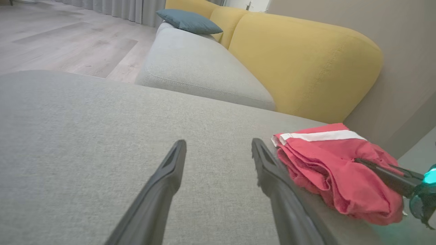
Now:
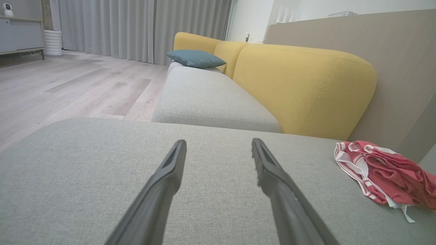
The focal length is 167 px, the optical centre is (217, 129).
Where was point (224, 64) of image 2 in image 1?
[221, 32]
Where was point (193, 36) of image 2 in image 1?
out of view
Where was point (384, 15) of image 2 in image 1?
out of view
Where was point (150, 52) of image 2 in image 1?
[138, 10]
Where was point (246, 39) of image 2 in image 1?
[247, 7]
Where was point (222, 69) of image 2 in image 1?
[218, 38]
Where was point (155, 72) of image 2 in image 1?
[142, 34]
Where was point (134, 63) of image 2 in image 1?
[119, 20]
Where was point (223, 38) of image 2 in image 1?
[221, 3]
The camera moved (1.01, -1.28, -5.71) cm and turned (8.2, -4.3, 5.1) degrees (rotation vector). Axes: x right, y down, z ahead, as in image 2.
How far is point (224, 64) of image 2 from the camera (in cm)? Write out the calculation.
In image 1: (221, 32)
Lens distortion: small
Without the rotation = (221, 32) rotated by (-8.2, 4.3, -5.1) degrees = (226, 61)
Disparity in y = 61 − 64 = -3 px, too small to triangulate
Depth ≈ 188.2 cm
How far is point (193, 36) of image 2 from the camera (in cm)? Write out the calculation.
In image 1: out of view, so can't triangulate
Depth ≈ 264.2 cm
